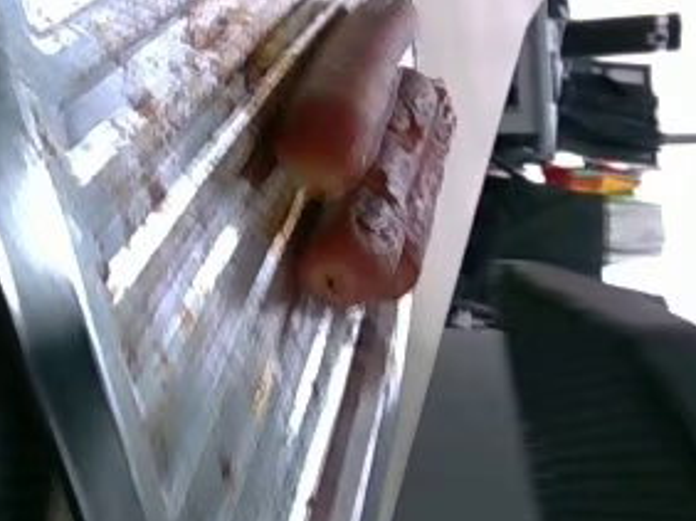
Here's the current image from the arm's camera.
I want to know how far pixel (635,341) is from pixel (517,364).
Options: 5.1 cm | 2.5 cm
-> 2.5 cm
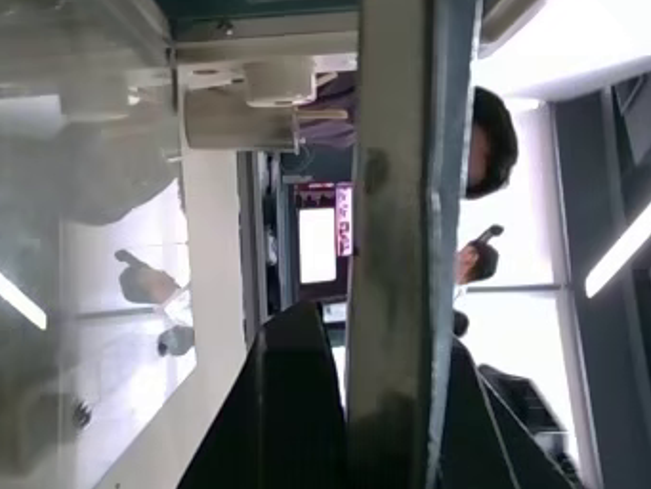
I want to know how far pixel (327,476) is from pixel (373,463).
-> 0.4 cm
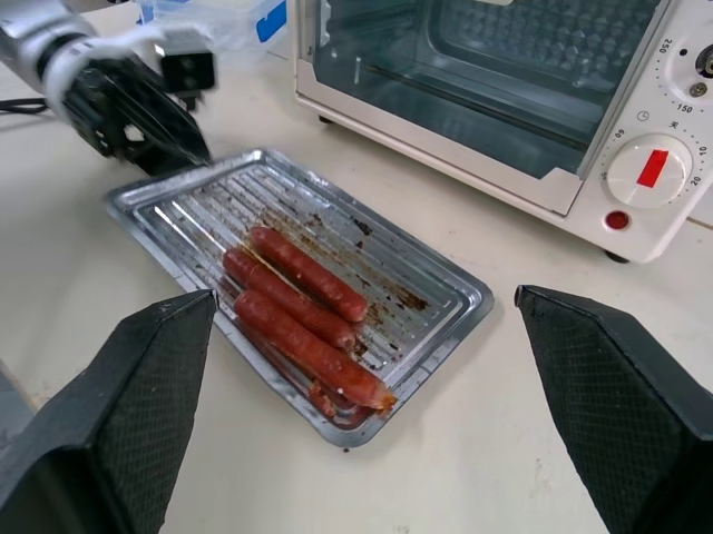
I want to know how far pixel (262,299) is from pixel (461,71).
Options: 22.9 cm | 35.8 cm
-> 35.8 cm
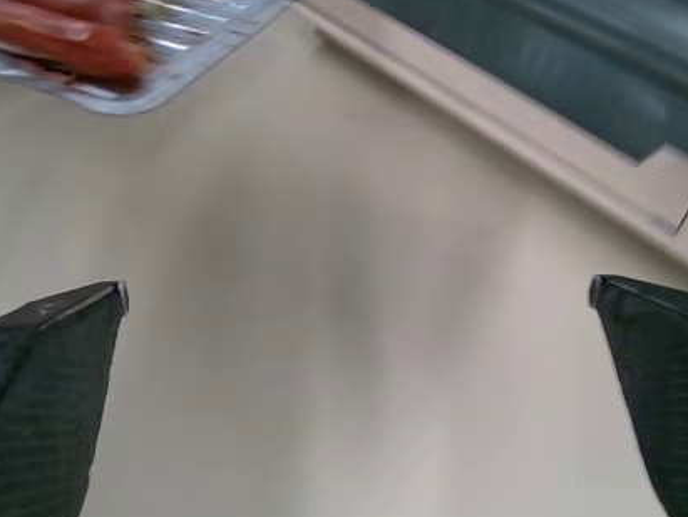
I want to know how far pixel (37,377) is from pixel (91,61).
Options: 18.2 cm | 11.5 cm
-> 18.2 cm
